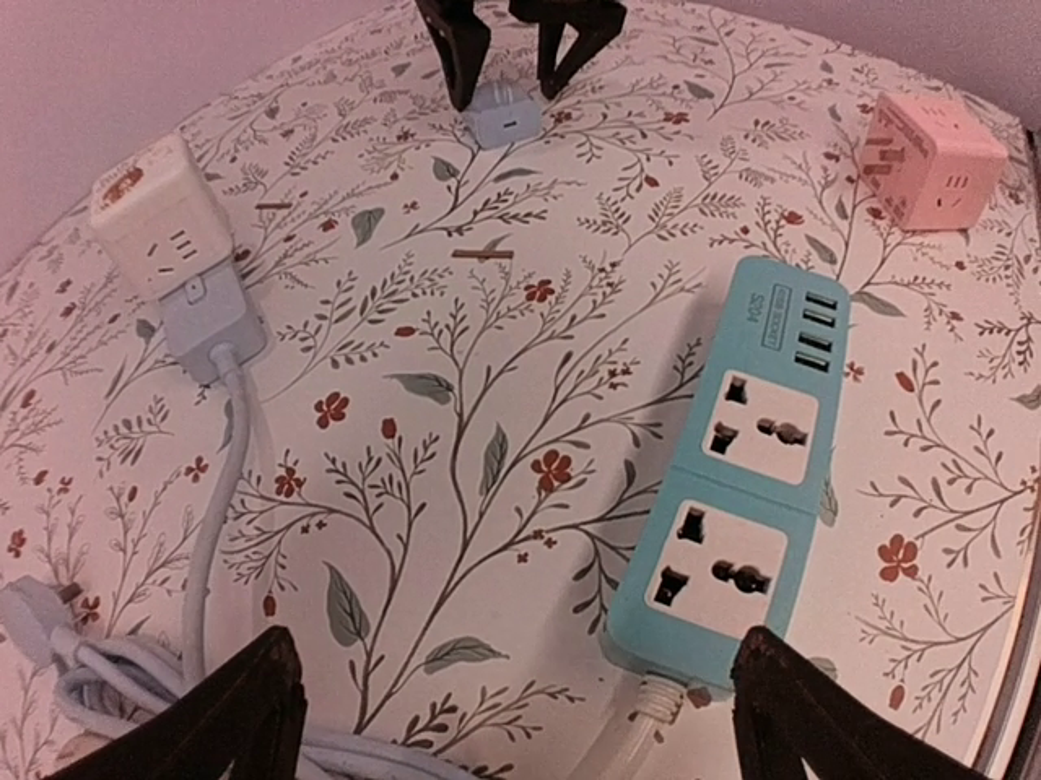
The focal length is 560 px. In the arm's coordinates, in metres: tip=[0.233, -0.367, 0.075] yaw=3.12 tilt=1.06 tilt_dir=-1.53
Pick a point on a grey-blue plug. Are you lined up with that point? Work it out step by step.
Grey-blue plug: at (209, 325)
Going straight down, the gripper lands at: (543, 692)
Offset right in the image ≈ -0.147 m
Offset up in the image ≈ 0.140 m
Image right, in the arm's axes = (cos(yaw), sin(yaw)) = (cos(3.12), sin(3.12)) = (-1.000, 0.022)
Image up, in the arm's axes = (-sin(yaw), cos(yaw)) = (-0.022, -1.000)
Move = offset right × image right + offset up × image up = -0.147 × (-1.000, 0.022) + 0.140 × (-0.022, -1.000) = (0.144, -0.143) m
Target = tip + move = (0.233, -0.367) + (0.144, -0.143) = (0.377, -0.510) m
Distance to move = √(0.144² + (-0.143)²) = 0.203 m
Lined up (within 0.02 m)? 0.203 ≥ 0.02, so no
